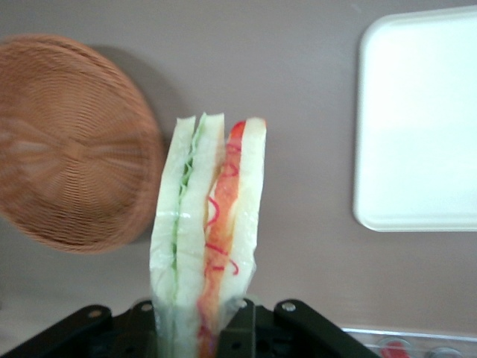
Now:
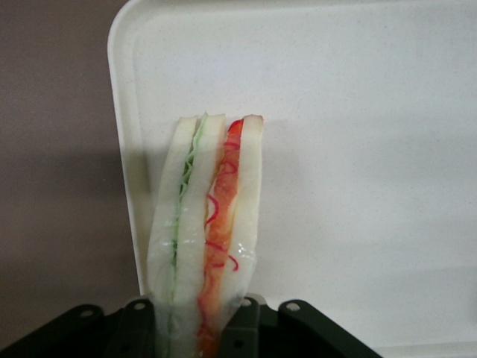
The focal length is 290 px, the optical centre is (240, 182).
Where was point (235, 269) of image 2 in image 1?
moved
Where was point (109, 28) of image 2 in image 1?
[361, 36]
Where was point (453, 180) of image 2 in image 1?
out of view
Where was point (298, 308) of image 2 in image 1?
on the gripper
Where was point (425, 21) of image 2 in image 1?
out of view
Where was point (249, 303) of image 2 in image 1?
on the gripper
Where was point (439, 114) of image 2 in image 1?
out of view
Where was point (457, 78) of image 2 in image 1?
out of view
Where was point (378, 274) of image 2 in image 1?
out of view
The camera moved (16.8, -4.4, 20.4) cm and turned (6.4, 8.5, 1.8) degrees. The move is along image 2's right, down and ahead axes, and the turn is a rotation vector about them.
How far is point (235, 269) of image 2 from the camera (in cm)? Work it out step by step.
Match in image 1: it moved, so can't triangulate
Estimated depth ~ 12.0 cm
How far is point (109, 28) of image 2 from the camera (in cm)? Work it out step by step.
Match in image 1: (361, 36)
Lens distortion: small
With the camera's turn undone = (361, 36) rotated by (-6.4, -8.5, -1.8) degrees = (305, 78)
Shift in x = 305 - 109 = 196 px
Pixels from centre = 305 - 240 = 65 px
Depth = (focal length * move right - pixels from centre * move ahead) / shift = (290 * 16.8 - 65 * 20.4) / 196 = (4872 - 1326) / 196 = 3546 / 196 = 18.1 cm
